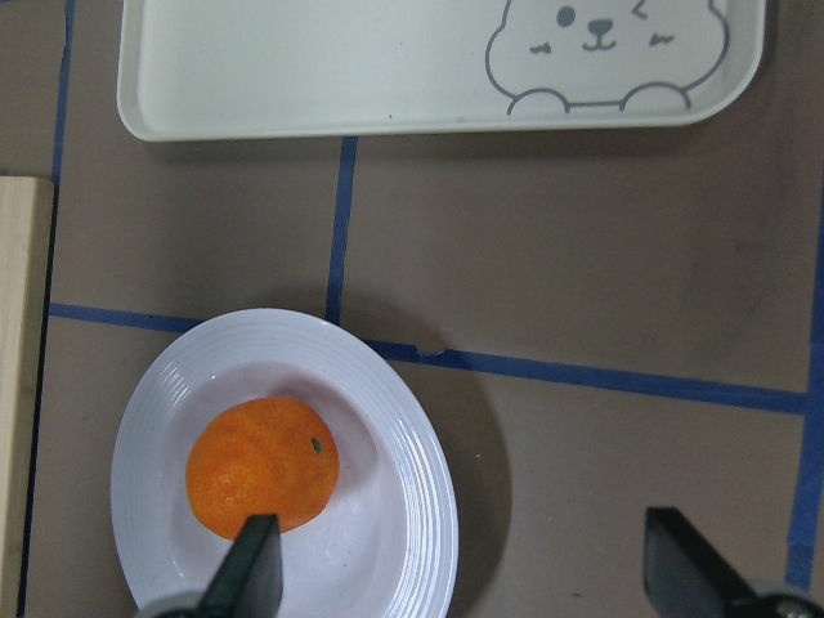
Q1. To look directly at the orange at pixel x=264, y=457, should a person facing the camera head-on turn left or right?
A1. right

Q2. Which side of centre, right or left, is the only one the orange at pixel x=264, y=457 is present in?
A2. left

